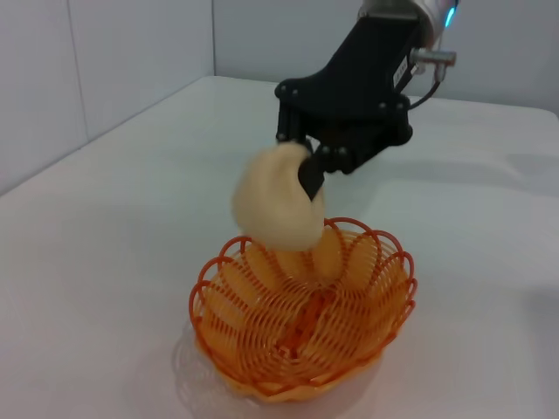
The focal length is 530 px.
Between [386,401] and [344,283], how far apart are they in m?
0.099

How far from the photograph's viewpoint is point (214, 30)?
85.1cm

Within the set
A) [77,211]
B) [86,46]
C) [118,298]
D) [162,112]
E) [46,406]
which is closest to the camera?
[46,406]

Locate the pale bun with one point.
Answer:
(275,199)

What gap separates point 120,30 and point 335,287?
42.2 centimetres

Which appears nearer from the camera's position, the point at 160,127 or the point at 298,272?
the point at 298,272

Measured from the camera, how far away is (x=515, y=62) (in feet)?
2.505

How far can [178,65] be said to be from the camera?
765 mm

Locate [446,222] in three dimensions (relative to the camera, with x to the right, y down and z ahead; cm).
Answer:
(15.2, 0.9, 46.9)

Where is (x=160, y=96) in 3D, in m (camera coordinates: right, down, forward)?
(-0.155, -0.158, 0.729)

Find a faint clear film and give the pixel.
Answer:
(196, 376)

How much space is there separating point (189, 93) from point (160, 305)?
19.10 inches

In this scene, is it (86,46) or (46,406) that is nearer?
(46,406)

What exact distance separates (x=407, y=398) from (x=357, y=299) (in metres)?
0.081

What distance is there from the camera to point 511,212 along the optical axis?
49.1 centimetres

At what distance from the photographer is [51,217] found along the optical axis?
45.2 centimetres

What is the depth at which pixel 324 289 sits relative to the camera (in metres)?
0.372

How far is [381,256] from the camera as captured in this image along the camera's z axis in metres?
0.373

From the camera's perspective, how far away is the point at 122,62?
0.634 metres
